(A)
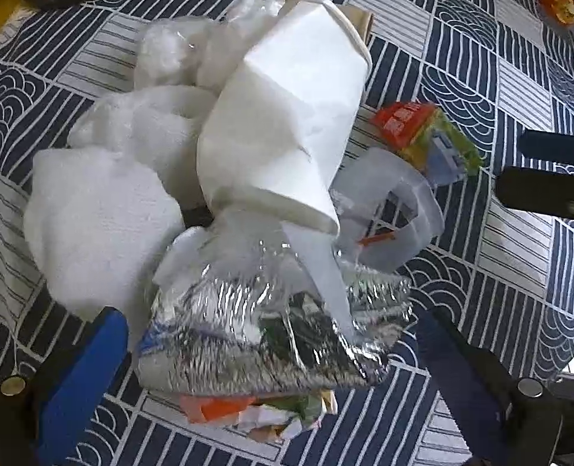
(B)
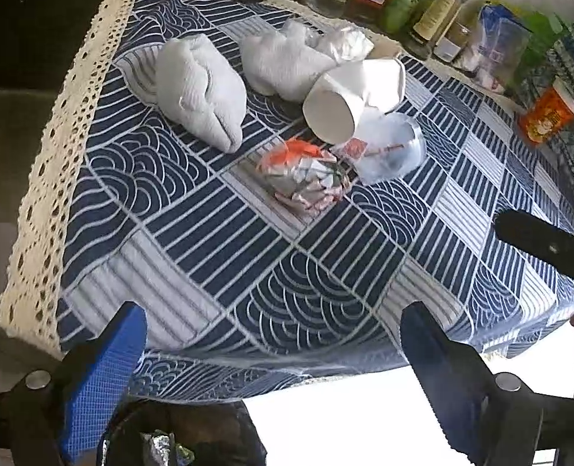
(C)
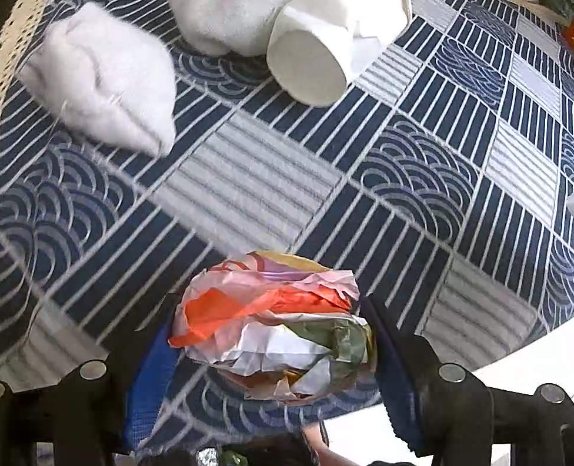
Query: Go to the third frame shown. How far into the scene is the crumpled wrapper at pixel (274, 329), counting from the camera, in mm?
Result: 93
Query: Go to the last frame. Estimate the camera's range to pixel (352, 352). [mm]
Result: 93
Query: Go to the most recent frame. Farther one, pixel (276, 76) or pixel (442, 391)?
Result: pixel (276, 76)
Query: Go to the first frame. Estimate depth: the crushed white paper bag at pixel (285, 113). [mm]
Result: 113
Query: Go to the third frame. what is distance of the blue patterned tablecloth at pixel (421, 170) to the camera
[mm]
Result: 211
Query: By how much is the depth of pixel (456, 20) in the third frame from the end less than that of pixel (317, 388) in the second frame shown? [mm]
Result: 803
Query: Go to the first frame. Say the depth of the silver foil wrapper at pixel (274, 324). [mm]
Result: 104
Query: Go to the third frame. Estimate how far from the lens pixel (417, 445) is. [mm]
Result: 66
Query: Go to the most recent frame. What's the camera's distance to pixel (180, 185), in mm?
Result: 177
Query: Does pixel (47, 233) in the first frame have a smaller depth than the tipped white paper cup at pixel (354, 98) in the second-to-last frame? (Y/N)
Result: Y
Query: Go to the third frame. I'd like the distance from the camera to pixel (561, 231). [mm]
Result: 222
